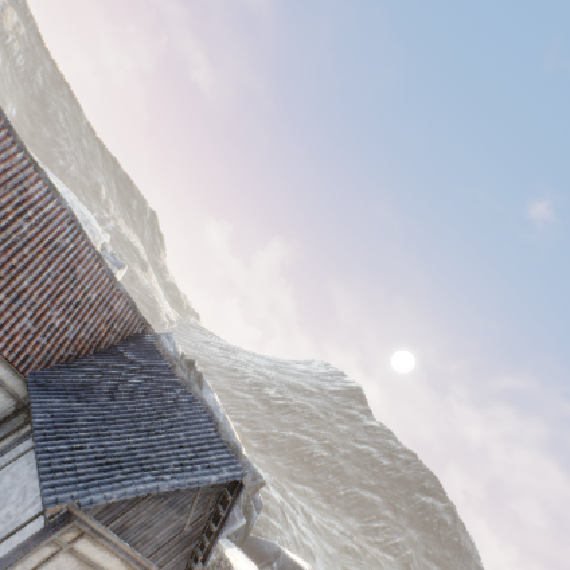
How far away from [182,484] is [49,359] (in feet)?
17.2

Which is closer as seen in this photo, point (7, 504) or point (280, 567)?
point (7, 504)

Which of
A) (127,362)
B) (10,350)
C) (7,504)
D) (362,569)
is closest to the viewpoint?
(7,504)

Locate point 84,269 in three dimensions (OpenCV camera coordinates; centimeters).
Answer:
(-576, -37, 1221)

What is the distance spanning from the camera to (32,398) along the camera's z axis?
918cm

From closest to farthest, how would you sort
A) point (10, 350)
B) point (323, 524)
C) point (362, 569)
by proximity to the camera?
point (10, 350)
point (362, 569)
point (323, 524)

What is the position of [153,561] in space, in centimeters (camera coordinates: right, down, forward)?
(-292, 616, 881)

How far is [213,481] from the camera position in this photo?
822 cm

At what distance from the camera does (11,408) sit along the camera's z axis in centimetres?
1010

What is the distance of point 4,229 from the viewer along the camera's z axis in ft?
33.2

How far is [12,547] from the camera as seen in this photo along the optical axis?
7.18m

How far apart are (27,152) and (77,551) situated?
947 centimetres

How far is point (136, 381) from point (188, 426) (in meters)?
2.25

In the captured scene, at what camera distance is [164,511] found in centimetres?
846

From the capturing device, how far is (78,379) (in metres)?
10.4

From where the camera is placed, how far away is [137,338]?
44.7 feet

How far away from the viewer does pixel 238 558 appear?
22.8 meters

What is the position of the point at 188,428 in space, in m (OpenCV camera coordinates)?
(-2.25, 3.38, 9.64)

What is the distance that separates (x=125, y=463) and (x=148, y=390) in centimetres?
289

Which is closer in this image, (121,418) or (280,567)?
(121,418)

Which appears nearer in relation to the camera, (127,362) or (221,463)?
(221,463)

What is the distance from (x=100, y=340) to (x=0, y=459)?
406 centimetres

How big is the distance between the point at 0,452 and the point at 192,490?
15.3 feet
